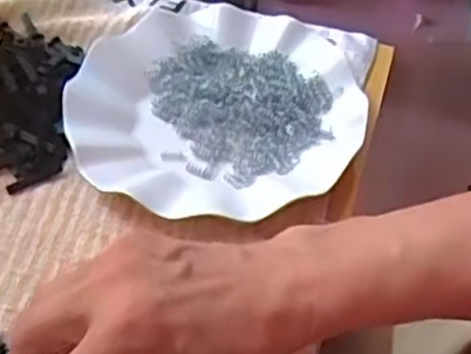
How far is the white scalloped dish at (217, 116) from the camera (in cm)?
49.1
